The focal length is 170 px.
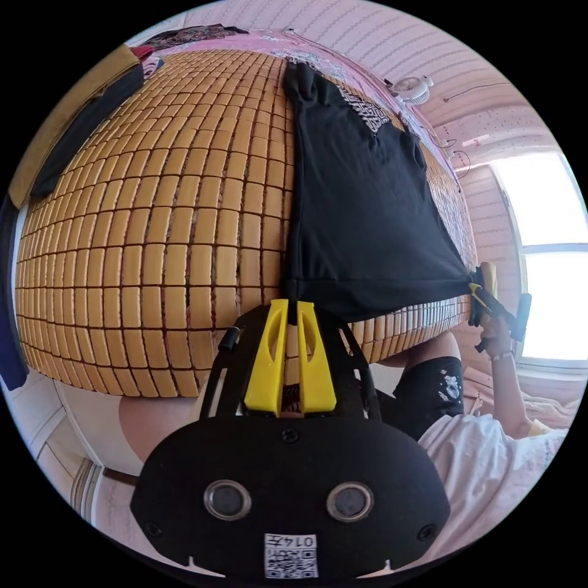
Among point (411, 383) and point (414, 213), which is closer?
point (414, 213)

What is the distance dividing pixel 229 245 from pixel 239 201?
49 millimetres

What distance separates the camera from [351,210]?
212 mm

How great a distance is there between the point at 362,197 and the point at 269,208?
0.499 feet

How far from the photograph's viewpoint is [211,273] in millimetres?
144

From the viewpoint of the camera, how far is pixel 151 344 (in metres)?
0.120

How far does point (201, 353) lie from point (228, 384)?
94mm

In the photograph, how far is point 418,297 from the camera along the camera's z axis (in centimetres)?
27.5

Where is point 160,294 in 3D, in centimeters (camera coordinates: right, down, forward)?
(-12.0, -0.6, 12.4)

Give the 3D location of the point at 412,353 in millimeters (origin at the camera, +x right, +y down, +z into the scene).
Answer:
(352, 160, 441)

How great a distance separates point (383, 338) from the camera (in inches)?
9.71

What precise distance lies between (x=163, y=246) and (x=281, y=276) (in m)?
0.118

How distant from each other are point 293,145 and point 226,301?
222 millimetres

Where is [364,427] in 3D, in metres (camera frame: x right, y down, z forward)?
(0.023, 0.043, 0.047)

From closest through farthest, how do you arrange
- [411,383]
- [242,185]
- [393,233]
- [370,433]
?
[370,433] < [242,185] < [393,233] < [411,383]

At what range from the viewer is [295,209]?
0.179 meters

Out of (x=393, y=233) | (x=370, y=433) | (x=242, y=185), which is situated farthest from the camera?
(x=393, y=233)

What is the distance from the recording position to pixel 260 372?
0.237ft

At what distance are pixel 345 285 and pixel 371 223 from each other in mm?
112

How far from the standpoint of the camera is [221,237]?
0.480 feet

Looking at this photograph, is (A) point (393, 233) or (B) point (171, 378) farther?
(A) point (393, 233)

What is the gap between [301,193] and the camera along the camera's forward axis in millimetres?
179
